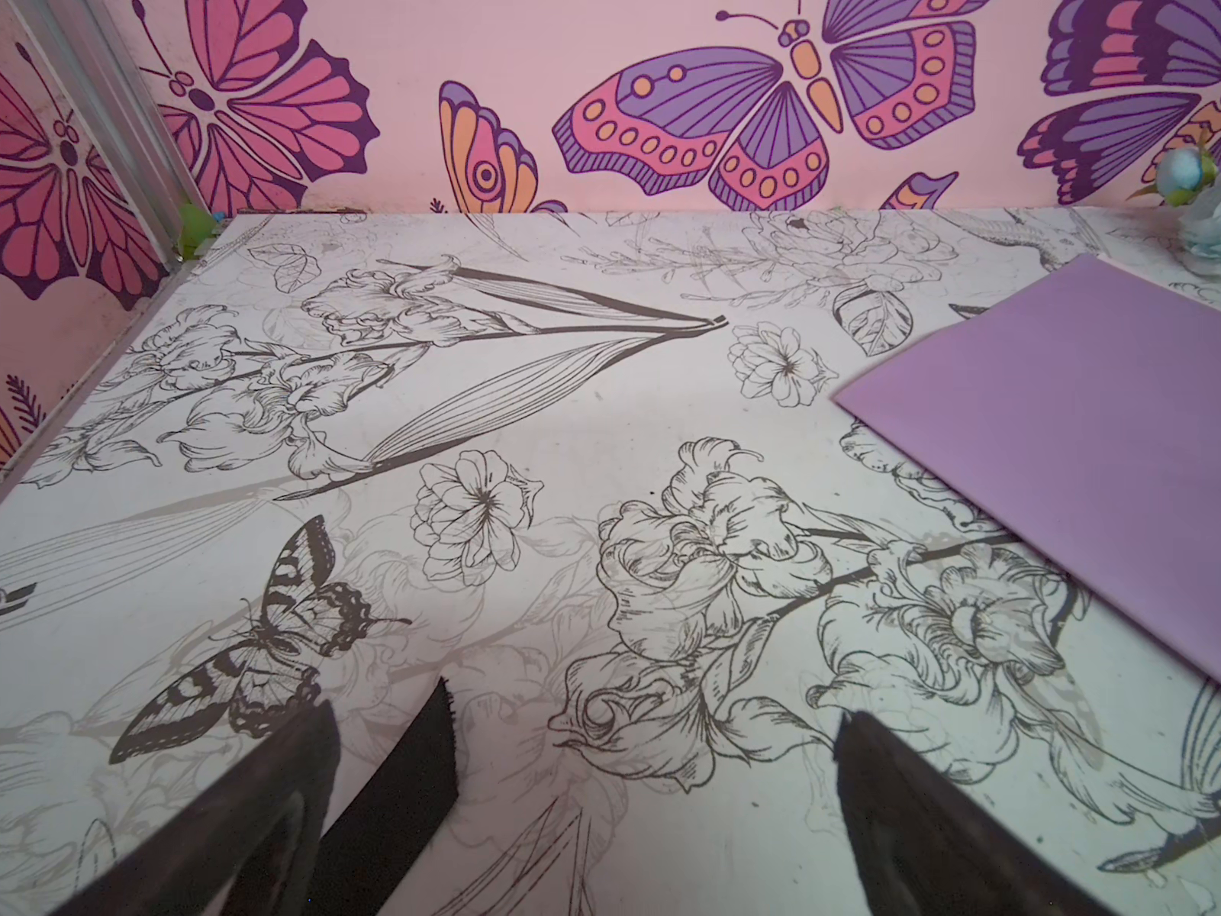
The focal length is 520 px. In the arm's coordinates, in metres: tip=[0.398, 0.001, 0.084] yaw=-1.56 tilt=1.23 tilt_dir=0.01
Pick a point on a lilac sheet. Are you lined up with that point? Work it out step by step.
Lilac sheet: pixel (1158, 462)
Going straight down, the gripper lands at: (577, 830)
Error right in the image ≈ 0.266 m
Error up in the image ≈ 0.127 m
Image right, in the arm's axes = (cos(yaw), sin(yaw)) = (cos(-1.56), sin(-1.56)) = (0.011, -1.000)
Image up, in the arm's axes = (-sin(yaw), cos(yaw)) = (1.000, 0.011)
Move = error right × image right + error up × image up = 0.266 × (0.011, -1.000) + 0.127 × (1.000, 0.011) = (0.130, -0.265) m
Goal = tip + move = (0.398, 0.001) + (0.130, -0.265) = (0.528, -0.264) m
Distance to move = √(0.130² + (-0.265)²) = 0.295 m
Lined up (within 0.02 m)? 0.295 ≥ 0.02, so no
